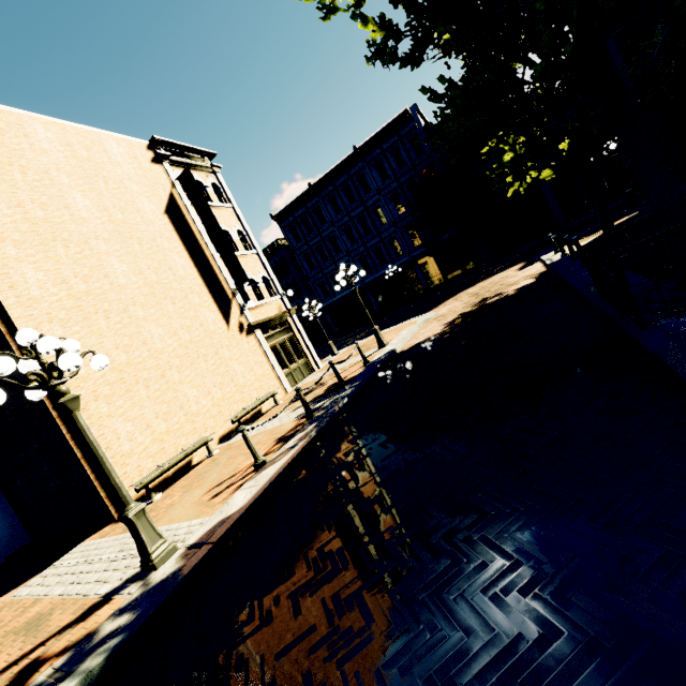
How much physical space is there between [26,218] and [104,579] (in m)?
9.52

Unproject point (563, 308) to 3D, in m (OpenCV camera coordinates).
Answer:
(4.65, -0.74, 7.24)

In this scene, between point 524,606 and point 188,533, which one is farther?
point 188,533

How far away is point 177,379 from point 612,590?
11.4 m

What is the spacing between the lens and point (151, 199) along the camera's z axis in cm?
1301

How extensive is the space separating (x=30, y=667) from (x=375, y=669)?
4.58m

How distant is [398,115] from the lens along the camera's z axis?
85.7 ft

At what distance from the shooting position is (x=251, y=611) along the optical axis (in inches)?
125

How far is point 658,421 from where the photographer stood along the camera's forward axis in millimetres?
2891

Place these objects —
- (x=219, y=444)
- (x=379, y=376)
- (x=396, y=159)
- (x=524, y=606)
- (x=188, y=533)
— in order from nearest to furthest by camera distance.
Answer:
(x=524, y=606)
(x=188, y=533)
(x=379, y=376)
(x=219, y=444)
(x=396, y=159)

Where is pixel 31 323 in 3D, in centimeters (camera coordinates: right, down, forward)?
(-775, -49, 854)

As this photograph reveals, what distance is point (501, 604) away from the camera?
2119 mm

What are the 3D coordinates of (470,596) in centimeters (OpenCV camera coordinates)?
(84, 167, 226)

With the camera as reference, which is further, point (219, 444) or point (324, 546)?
point (219, 444)

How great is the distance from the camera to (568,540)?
229cm

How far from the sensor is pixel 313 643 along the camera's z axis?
99.2 inches

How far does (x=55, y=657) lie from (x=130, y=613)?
950mm

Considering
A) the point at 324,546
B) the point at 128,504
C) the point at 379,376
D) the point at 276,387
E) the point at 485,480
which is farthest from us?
the point at 276,387

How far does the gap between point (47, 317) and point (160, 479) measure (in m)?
5.17

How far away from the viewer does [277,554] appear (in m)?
3.84

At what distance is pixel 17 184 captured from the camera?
373 inches

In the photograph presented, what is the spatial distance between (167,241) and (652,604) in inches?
579

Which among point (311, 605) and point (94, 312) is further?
point (94, 312)
